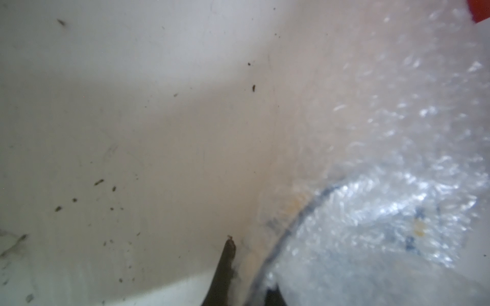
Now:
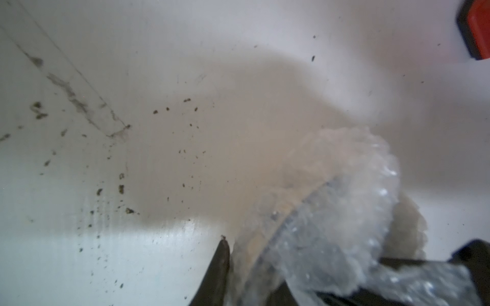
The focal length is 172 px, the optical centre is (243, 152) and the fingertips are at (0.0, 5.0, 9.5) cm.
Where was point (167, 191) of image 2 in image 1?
[100, 294]
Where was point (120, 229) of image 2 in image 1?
out of view
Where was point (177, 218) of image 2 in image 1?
out of view
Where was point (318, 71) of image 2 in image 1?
[264, 101]
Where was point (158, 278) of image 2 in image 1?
out of view
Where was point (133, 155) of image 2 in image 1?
[40, 268]
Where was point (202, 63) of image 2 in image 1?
[108, 133]
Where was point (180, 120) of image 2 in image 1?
[95, 208]
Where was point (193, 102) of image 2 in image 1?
[108, 182]
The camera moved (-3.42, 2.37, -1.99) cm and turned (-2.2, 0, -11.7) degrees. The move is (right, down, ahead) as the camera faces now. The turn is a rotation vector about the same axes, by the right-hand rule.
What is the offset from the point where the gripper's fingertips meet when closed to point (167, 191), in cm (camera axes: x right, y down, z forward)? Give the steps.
Match in image 1: (100, 294)
Lens distortion: small
Corrected for the turn = (100, 294) rotated by (2.2, 0, 11.7) degrees = (79, 253)
Disparity in x = 79 − 167 = -88 px
Pixels from centre = 79 − 243 = -164 px
Depth = (focal length × move right − pixels from centre × move ahead) ÷ disparity = (172 × (-3.42) − (-164) × (-1.99)) ÷ (-88) = (-588.24 − 326.36) ÷ (-88) = -914.6 ÷ (-88) = 10.4 cm
Right of the camera ≈ -4.6 cm
Down from the camera ≈ 2.2 cm
Offset = (right, down, depth) − fingertips = (-4.6, 2.2, 10.4) − (0.0, 5.0, 9.5) = (-4.6, -2.8, 0.9) cm
Between the fingers? no
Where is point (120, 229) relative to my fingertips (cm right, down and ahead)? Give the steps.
Match in image 1: out of view, so can't triangulate
Depth by eye ≈ 10.1 cm
Right of the camera ≈ -7.3 cm
Down from the camera ≈ 4.3 cm
Offset = (right, down, depth) − fingertips = (-7.3, 4.3, 10.1) − (0.0, 5.0, 9.5) = (-7.3, -0.7, 0.6) cm
Between the fingers? no
